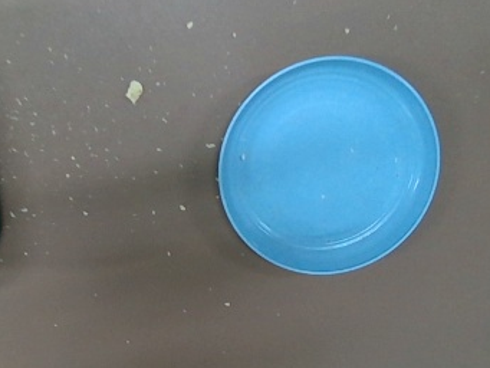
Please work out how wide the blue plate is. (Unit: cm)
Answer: roughly 19.7cm
